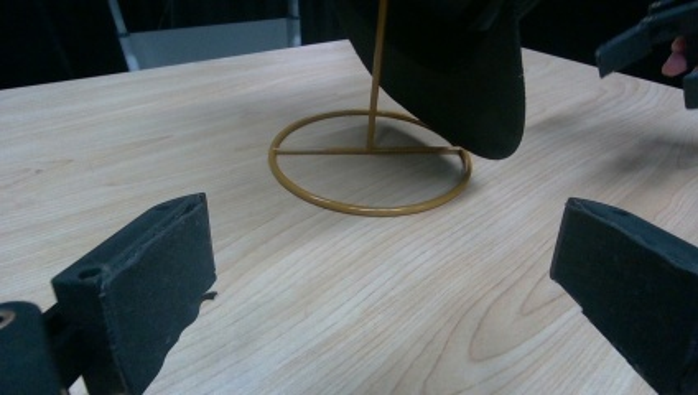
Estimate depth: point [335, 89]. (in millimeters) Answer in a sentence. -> The range from the camera to point [335, 89] is 407 millimeters.
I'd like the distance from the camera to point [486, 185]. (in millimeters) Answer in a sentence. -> The camera sees point [486, 185] at a depth of 262 millimeters.
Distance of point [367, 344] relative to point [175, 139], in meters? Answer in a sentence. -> A straight line from point [175, 139] to point [367, 344] would be 0.242 meters long.
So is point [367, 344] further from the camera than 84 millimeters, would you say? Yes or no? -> Yes.
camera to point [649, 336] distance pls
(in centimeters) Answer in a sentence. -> The camera sees point [649, 336] at a depth of 6.6 centimeters.
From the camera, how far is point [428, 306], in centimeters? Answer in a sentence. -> The distance between the lens and point [428, 306] is 17.4 centimeters.
